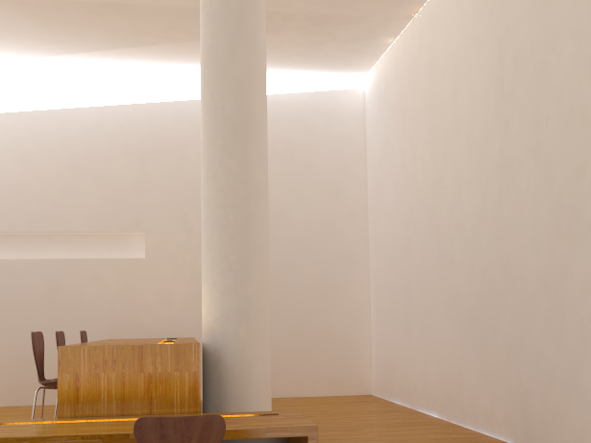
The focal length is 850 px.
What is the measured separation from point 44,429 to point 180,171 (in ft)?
15.3

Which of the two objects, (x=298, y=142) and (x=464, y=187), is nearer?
(x=464, y=187)

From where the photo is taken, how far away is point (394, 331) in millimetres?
7577

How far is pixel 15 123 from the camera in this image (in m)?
8.32

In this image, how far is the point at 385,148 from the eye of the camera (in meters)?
7.91

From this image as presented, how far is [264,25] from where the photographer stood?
218 inches

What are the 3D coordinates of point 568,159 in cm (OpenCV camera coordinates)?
(133, -30, 414)

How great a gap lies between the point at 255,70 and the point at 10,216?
12.6 feet

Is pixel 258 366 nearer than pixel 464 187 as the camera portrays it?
Yes

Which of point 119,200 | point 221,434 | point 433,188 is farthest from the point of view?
point 119,200

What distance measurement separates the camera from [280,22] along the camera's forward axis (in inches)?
278

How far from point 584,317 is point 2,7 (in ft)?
16.7

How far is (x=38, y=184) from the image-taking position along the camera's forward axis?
828 centimetres

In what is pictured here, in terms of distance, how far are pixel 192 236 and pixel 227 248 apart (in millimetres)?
3246

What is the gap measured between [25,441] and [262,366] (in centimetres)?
174

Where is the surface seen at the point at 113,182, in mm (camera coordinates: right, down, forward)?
(-1774, -384, 8367)

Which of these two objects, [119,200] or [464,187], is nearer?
[464,187]

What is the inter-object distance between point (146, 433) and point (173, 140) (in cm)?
521

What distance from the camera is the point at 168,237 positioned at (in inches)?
329

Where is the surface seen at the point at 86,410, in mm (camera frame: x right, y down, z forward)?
(-1117, 1015, 4566)

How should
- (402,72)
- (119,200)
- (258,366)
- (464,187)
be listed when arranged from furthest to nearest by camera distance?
1. (119,200)
2. (402,72)
3. (464,187)
4. (258,366)

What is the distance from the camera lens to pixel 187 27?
7.19m

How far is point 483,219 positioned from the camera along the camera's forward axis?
5316mm
